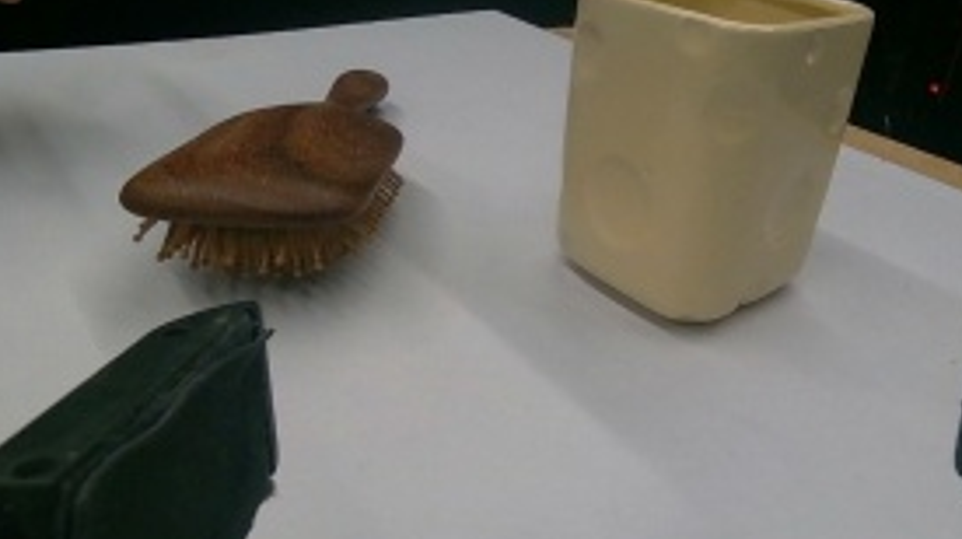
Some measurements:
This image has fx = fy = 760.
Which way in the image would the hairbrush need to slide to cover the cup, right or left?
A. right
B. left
A
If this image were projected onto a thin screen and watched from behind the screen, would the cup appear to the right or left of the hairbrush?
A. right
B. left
B
